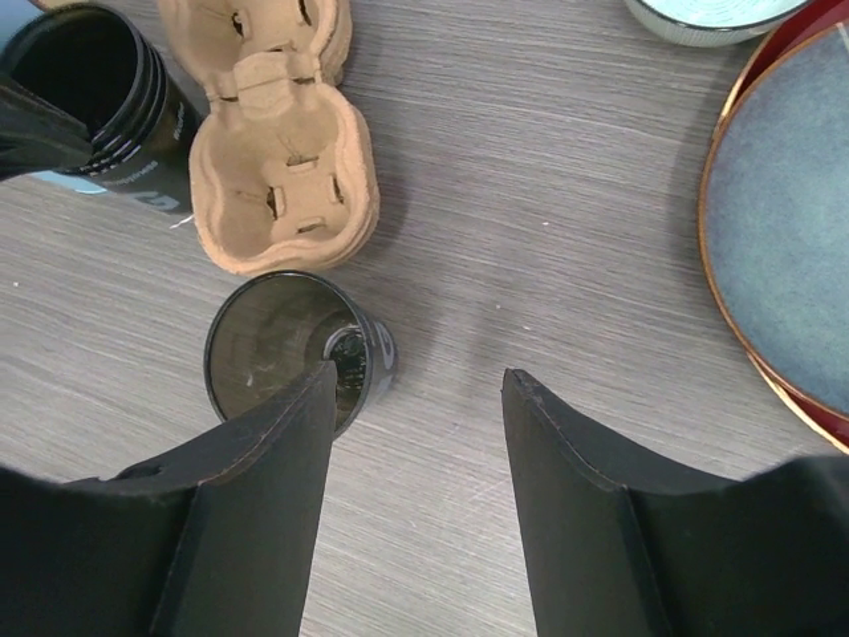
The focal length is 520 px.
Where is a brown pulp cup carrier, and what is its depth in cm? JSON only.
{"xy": [281, 162], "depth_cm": 33.2}
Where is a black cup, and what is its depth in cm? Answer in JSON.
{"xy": [287, 321], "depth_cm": 30.4}
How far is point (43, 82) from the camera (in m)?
0.290
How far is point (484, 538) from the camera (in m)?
0.312
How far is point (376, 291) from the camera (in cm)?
33.8
